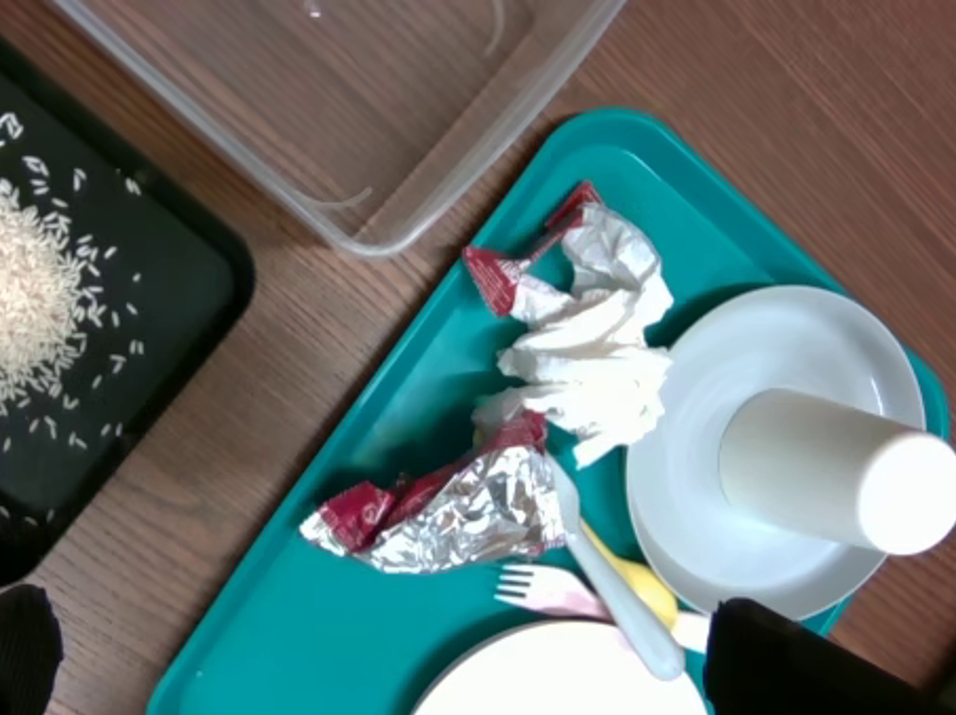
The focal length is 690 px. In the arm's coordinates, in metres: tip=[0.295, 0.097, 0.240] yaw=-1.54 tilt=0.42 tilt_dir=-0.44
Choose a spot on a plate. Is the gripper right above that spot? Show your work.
Plate: at (792, 338)
Spot straight below the gripper: (280, 409)
Offset right in the picture ≈ 0.280 m
Offset up in the picture ≈ 0.037 m
Picture right, in the arm's axes = (cos(yaw), sin(yaw)) = (cos(-1.54), sin(-1.54)) = (0.031, -1.000)
Picture up, in the arm's axes = (-sin(yaw), cos(yaw)) = (1.000, 0.031)
Move = offset right * picture right + offset up * picture up = 0.280 * (0.031, -1.000) + 0.037 * (1.000, 0.031) = (0.046, -0.279) m
Target = tip + move = (0.295, 0.097) + (0.046, -0.279) = (0.341, -0.182) m
Length of the move = sqrt(0.046^2 + (-0.279)^2) = 0.283 m
Lined up (within 0.02 m)? 0.283 >= 0.02, so no
